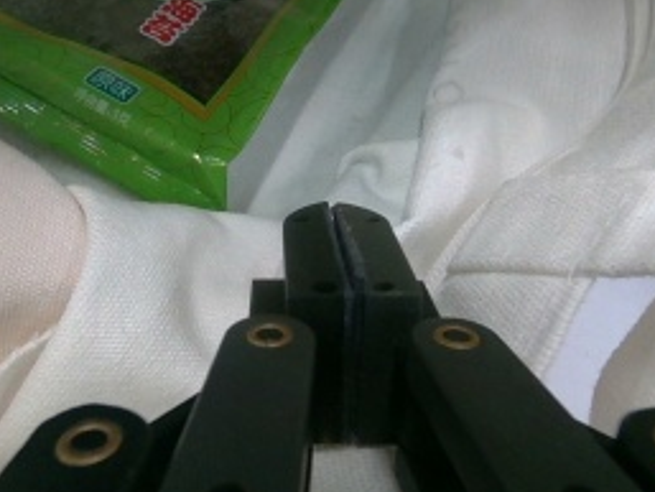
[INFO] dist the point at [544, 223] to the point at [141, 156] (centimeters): 9.7
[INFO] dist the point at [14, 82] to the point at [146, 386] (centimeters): 9.6
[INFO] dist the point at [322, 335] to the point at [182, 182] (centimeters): 7.4
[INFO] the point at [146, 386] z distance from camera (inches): 3.6
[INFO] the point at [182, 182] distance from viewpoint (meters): 0.141
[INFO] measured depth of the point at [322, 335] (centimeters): 8.4
